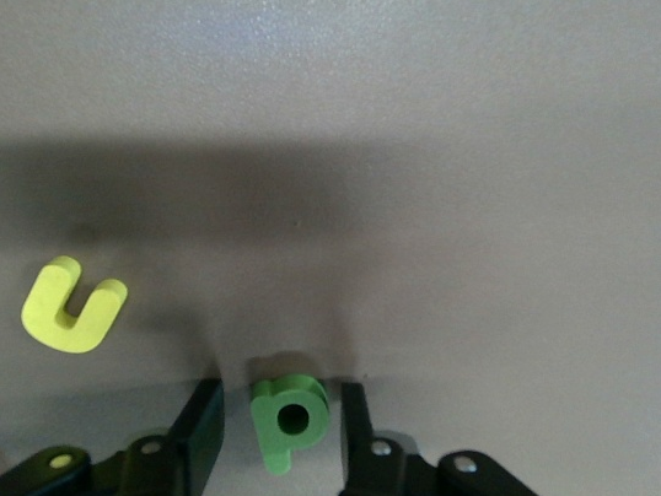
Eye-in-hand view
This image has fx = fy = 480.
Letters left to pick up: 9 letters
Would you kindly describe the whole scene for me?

Two black gripper jaws reach in from the bottom of the view, with a green letter-shaped piece between them. A yellow U-shaped piece lies to the left on a plain grey surface. A soft, dark shadow falls across the surface on the left side.

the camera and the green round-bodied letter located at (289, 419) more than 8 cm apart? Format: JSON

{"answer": true}

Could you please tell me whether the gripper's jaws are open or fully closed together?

The gripper's jaws are open, with a gap between them.

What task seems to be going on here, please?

Picking up toy letters

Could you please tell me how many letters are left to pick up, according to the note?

9 letters

